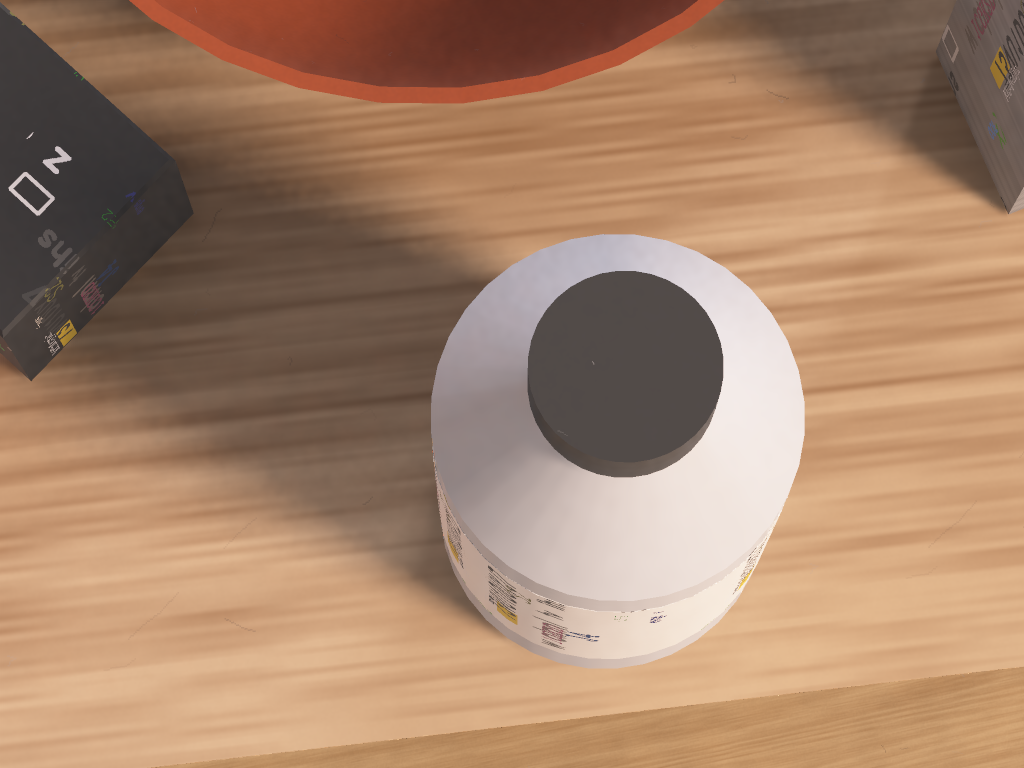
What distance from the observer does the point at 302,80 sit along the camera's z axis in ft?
2.054

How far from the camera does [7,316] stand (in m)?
0.625

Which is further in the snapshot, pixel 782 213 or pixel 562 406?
pixel 782 213

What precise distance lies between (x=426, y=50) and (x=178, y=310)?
69 millimetres

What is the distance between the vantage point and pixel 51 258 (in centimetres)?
62.7

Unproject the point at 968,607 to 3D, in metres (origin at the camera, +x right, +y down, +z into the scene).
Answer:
(0.085, 0.042, 0.654)

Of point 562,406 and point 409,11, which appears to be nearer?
point 562,406

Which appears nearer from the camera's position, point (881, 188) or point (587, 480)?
point (587, 480)

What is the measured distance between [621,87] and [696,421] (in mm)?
156

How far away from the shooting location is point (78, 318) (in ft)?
2.154

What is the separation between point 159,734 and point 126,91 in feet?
0.408

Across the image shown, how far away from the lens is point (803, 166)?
67.2cm

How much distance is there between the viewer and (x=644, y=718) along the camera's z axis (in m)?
1.386

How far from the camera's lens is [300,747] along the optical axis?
649mm

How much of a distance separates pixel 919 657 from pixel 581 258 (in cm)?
12.7

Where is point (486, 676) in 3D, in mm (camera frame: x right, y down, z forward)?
(-5, 55, 652)

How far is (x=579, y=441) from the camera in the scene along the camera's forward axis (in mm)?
531
